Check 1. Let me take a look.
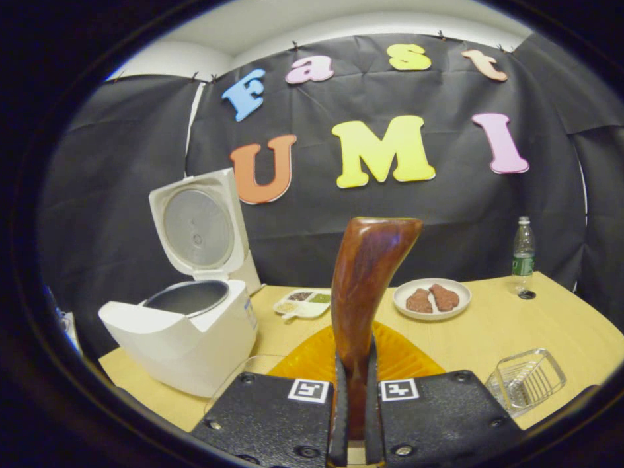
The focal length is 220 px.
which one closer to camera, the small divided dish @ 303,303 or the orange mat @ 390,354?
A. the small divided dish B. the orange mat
B

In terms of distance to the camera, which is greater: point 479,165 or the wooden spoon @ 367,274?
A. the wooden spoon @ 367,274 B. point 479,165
B

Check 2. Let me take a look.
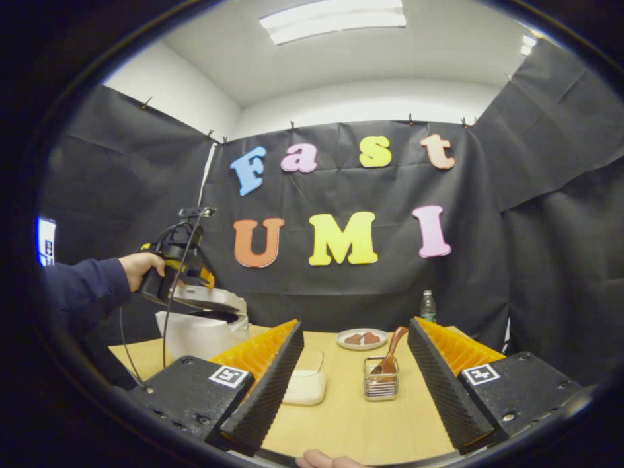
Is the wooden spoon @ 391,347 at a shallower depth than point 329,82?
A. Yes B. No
A

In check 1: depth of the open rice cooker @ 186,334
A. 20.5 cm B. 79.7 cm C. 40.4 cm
A

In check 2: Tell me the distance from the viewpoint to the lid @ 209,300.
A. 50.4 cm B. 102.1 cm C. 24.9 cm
A

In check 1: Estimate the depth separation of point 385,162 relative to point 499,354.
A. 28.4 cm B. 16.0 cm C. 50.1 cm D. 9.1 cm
C

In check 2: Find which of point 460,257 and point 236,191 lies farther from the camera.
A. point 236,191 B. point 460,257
A

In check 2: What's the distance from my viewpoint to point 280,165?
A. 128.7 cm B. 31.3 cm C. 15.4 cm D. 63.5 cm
A

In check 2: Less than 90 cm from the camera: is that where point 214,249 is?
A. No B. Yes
A

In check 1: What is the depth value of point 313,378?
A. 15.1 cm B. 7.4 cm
B

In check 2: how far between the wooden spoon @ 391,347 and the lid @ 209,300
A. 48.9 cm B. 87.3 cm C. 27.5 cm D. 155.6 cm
A

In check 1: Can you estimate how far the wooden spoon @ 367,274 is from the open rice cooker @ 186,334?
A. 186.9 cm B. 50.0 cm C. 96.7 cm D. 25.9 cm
D

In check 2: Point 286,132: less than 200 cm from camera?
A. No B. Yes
B

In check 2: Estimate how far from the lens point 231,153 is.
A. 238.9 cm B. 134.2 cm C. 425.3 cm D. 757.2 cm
B

